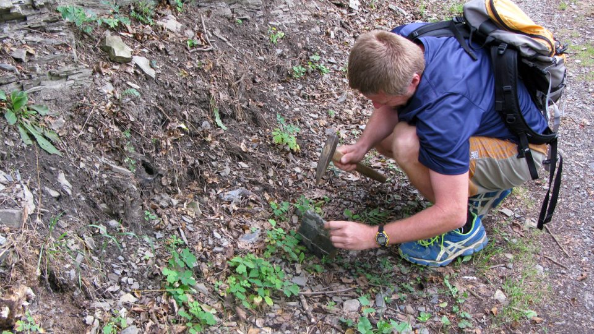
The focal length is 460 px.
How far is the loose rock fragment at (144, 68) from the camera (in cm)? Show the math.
Endpoints: (133, 55), (155, 76)
Real size ≈ 25.8 cm
Size in the image = √((155 − 133)² + (76 − 55)²) = 30 px
Depth = focal length × real size ÷ size in the image = 460 × 25.8 ÷ 30 = 395.6 cm
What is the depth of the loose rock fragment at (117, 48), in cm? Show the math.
Endpoints: (105, 32), (131, 61)
Real size ≈ 32.5 cm
Size in the image = √((131 − 105)² + (61 − 32)²) = 39 px
Depth = focal length × real size ÷ size in the image = 460 × 32.5 ÷ 39 = 383.3 cm
